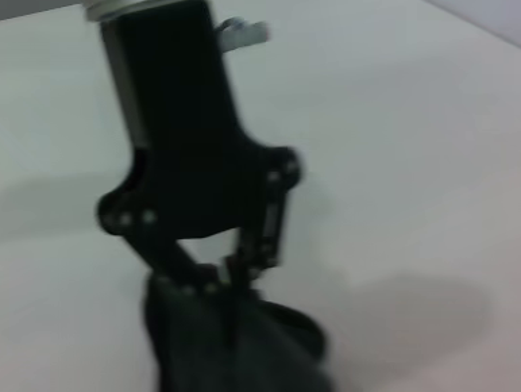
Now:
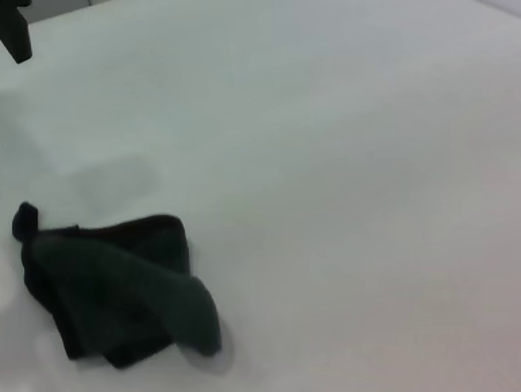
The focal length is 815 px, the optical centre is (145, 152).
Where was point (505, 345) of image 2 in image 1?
[480, 355]
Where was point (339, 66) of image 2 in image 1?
[338, 79]
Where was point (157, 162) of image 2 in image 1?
hidden
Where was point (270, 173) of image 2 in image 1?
hidden
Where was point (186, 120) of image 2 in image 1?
hidden
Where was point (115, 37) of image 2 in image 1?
hidden
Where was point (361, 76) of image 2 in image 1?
[358, 90]
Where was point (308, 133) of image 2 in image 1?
[305, 141]
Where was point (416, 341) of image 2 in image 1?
[397, 346]
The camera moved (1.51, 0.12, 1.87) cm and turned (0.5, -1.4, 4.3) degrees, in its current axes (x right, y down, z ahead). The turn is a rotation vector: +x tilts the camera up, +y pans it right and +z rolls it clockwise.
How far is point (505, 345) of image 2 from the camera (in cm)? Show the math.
Same point in image 1: (480, 355)
Lens distortion: small
Corrected for the turn = (480, 355) rotated by (-0.5, 1.4, -4.3) degrees = (519, 338)
Shift in x = 519 - 505 = 14 px
Pixels from centre = 519 - 145 = 374 px
Depth = (focal length × move right - pixels from centre × move ahead) / shift = (815 × 1.51 - 374 × 1.87) / 14 = (1230.65 - 699.38) / 14 = 531.27 / 14 = 37.9 cm
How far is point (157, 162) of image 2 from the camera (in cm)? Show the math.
Same point in image 1: hidden, so can't triangulate
Depth ≈ 55.2 cm
